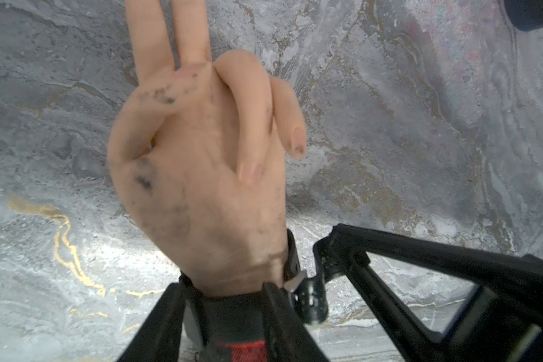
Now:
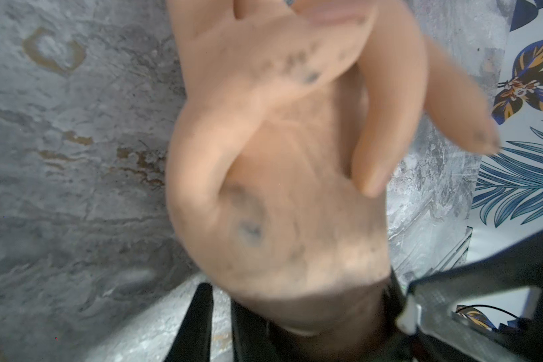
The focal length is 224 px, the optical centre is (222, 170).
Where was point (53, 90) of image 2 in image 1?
[130, 93]
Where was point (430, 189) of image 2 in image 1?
hidden
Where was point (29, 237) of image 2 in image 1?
[98, 164]
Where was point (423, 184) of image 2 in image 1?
hidden
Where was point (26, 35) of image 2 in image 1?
[125, 67]
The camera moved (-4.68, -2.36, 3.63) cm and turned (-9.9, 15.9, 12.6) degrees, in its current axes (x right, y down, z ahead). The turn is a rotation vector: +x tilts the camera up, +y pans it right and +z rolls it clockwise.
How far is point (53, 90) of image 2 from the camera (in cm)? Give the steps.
In image 1: (130, 93)
Lens distortion: small
Without the rotation = (130, 93) rotated by (9.9, -15.9, -12.6) degrees = (8, 63)
Shift in x = 8 − 53 = -45 px
Pixels from centre = 8 − 222 = -214 px
Depth = (focal length × move right − pixels from centre × move ahead) / shift = (224 × (-4.68) − (-214) × 3.63) / (-45) = (-1048.32 − (-776.82)) / (-45) = -271.5 / (-45) = 6.0 cm
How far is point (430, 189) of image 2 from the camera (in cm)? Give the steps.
In image 1: hidden, so can't triangulate
Depth by eye ≈ 27.9 cm
